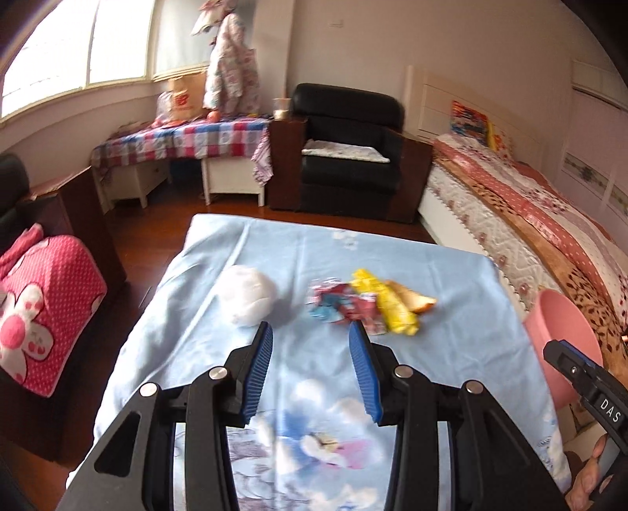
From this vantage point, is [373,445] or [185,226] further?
[185,226]

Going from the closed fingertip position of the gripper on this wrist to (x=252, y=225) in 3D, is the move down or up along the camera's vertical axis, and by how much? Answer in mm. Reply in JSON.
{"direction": "up", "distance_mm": 100}

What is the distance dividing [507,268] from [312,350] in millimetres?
851

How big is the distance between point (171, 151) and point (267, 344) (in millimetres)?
1500

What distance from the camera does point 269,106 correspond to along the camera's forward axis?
1508mm

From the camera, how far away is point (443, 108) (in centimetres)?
140.0

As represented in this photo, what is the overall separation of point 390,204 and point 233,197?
101.8 cm

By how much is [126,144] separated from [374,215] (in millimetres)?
1668

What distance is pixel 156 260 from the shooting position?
3.345ft

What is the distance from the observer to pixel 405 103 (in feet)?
4.794

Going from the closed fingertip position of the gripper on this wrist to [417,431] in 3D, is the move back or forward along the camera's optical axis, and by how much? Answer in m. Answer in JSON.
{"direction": "back", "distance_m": 0.080}

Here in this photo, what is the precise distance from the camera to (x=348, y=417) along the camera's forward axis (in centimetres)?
18.0

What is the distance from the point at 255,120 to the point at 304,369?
135.2cm

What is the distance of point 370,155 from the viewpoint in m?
1.286

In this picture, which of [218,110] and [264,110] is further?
[264,110]

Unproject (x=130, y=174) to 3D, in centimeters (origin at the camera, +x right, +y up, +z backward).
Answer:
(-123.5, 62.7, -120.3)

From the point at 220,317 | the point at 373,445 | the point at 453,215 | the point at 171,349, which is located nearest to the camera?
the point at 373,445

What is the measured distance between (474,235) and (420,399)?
1.081 m

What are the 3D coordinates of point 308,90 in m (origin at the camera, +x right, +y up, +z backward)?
(-0.031, 1.255, -1.396)

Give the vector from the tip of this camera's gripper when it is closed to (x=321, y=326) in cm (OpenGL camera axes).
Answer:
(1.0, -3.0, -12.7)

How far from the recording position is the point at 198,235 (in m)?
0.338

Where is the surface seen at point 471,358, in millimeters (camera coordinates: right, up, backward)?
(191, -109, -230)

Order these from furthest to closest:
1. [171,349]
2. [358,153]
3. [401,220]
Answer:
1. [401,220]
2. [358,153]
3. [171,349]

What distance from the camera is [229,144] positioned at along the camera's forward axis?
3.815 ft

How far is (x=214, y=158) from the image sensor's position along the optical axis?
1.248 m

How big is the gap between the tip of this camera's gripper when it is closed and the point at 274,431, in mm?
112

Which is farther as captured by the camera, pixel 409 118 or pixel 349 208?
pixel 409 118
